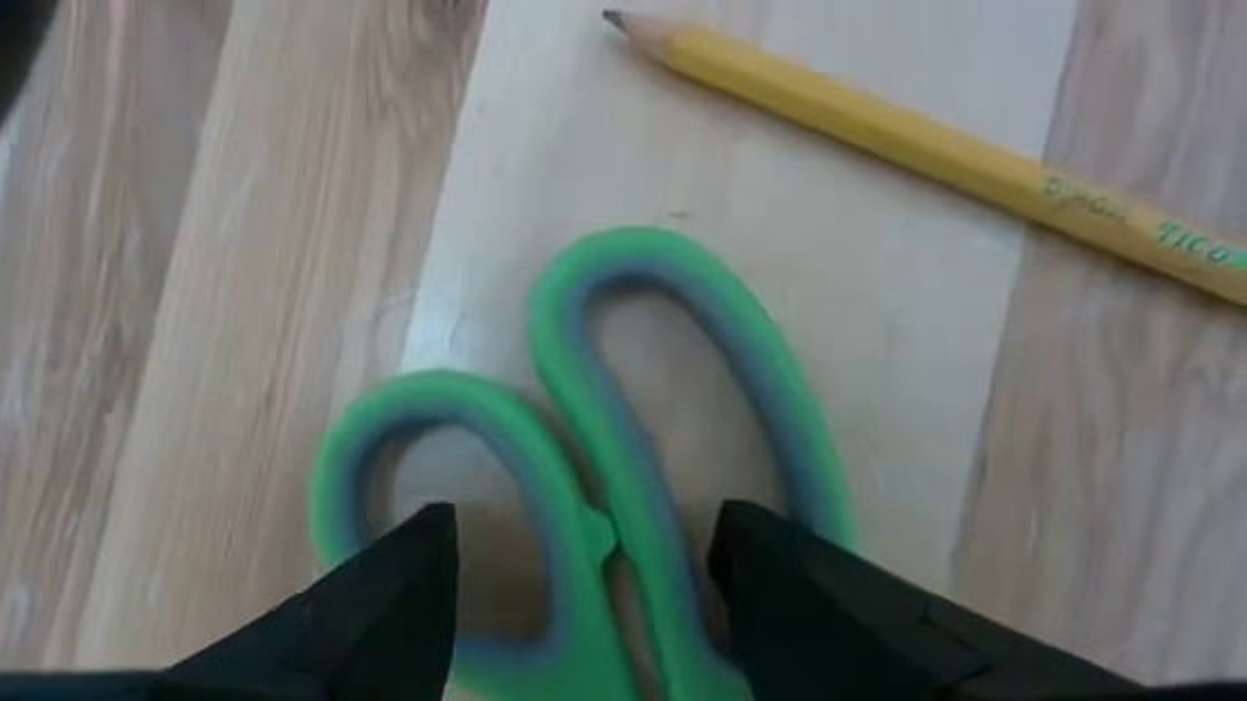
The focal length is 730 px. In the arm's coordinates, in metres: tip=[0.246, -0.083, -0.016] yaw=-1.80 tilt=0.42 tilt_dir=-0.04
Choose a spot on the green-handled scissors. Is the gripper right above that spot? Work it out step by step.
Green-handled scissors: pixel (641, 502)
Spot straight below the gripper: (600, 539)
Error right in the image ≈ 0.006 m
Error up in the image ≈ 0.006 m
Image right, in the arm's axes = (cos(yaw), sin(yaw)) = (cos(-1.80), sin(-1.80)) = (-0.227, -0.974)
Image up, in the arm's axes = (-sin(yaw), cos(yaw)) = (0.974, -0.227)
Move = error right × image right + error up × image up = 0.006 × (-0.227, -0.974) + 0.006 × (0.974, -0.227) = (0.004, -0.007) m
Target = tip + move = (0.246, -0.083) + (0.004, -0.007) = (0.250, -0.090) m
Length of the move = √(0.004² + (-0.007)²) = 0.008 m
Lined up (within 0.02 m)? 0.008 < 0.02, so yes
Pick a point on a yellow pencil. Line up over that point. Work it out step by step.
Yellow pencil: pixel (913, 149)
Spot straight below the gripper: (600, 539)
Error right in the image ≈ 0.045 m
Error up in the image ≈ 0.057 m
Image right, in the arm's axes = (cos(yaw), sin(yaw)) = (cos(-1.80), sin(-1.80)) = (-0.227, -0.974)
Image up, in the arm's axes = (-sin(yaw), cos(yaw)) = (0.974, -0.227)
Move = error right × image right + error up × image up = 0.045 × (-0.227, -0.974) + 0.057 × (0.974, -0.227) = (0.045, -0.057) m
Target = tip + move = (0.246, -0.083) + (0.045, -0.057) = (0.291, -0.140) m
Length of the move = √(0.045² + (-0.057)²) = 0.073 m
Lined up before moving (within 0.02 m)? 0.073 ≥ 0.02, so no
